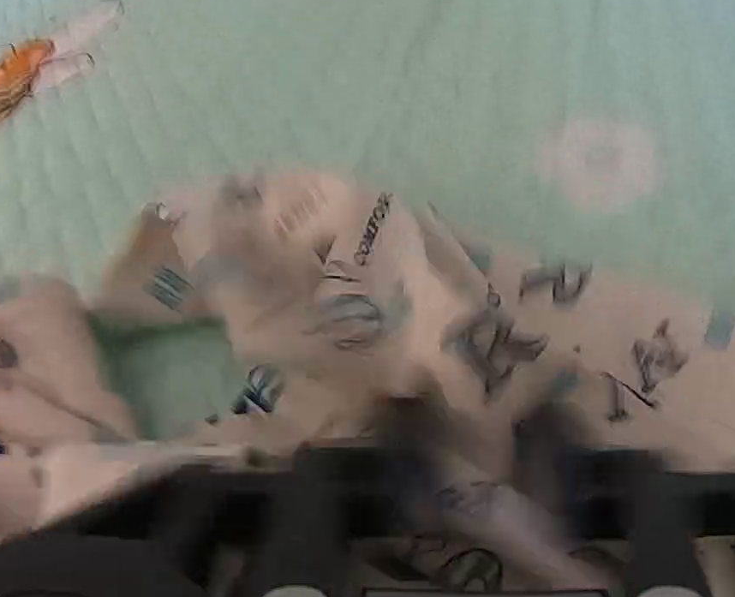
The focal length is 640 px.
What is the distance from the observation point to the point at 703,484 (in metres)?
0.08

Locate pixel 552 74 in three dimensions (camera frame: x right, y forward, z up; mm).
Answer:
(81, 269, 102)

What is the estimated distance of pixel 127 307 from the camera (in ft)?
0.57

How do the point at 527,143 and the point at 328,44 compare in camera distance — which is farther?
the point at 328,44

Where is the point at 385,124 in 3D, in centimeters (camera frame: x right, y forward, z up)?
(0.6, 25.6, 7.1)

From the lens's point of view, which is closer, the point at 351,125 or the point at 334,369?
the point at 334,369

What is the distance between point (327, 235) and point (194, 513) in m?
0.09

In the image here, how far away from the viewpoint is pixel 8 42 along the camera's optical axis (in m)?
0.36

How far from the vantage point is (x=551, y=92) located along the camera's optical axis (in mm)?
261

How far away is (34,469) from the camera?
0.13 metres

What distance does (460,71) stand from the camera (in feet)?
0.90

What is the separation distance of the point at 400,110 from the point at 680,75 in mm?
136

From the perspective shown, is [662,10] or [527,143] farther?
[662,10]

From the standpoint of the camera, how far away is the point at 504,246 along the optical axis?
20.9cm

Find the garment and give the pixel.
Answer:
[348, 307]

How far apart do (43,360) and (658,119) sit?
0.25m

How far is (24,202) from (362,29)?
186 mm

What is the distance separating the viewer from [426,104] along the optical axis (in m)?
0.26
